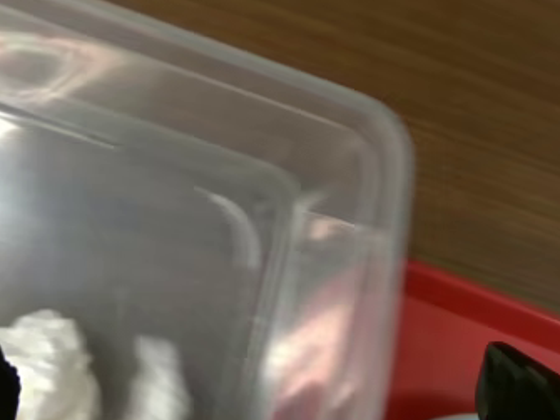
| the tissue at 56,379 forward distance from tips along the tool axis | 65 millimetres. |
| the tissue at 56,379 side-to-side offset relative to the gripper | 65 millimetres to the left. |
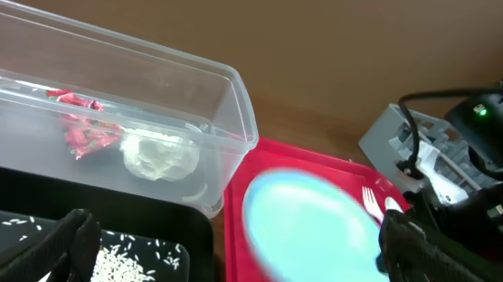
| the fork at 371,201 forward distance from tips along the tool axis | 267 millimetres. |
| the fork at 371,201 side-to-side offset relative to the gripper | 194 millimetres to the right. |
